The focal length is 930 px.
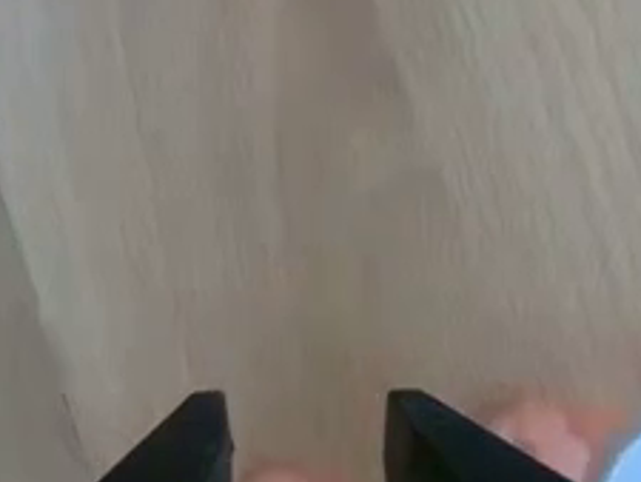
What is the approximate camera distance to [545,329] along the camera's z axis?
7.18 inches

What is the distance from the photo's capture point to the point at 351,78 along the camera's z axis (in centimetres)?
18.1

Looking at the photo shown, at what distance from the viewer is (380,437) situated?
0.175 m

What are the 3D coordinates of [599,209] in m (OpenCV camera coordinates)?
(0.054, -0.006, 0.186)

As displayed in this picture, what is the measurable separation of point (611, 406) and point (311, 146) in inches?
3.02

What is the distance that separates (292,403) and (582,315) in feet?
0.194

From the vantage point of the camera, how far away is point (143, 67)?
17.5 centimetres

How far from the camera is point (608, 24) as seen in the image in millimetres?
189

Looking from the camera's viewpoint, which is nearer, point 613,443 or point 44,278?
point 613,443

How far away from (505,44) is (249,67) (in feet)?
0.166

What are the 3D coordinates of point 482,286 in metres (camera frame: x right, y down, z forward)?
(0.031, 0.009, 0.181)

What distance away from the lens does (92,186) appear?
171 mm

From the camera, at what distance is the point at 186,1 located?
0.177 metres

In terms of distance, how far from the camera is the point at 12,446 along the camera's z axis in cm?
30.5

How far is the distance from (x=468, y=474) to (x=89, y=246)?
10.7 centimetres

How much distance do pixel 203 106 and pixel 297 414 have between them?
0.061 m

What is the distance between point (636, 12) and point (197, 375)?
0.368ft

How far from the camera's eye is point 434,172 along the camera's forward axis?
18.2 cm

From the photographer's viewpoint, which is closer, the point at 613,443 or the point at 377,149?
the point at 613,443

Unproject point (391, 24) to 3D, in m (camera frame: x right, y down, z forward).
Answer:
(0.013, -0.042, 0.183)

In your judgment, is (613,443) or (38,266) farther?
(38,266)
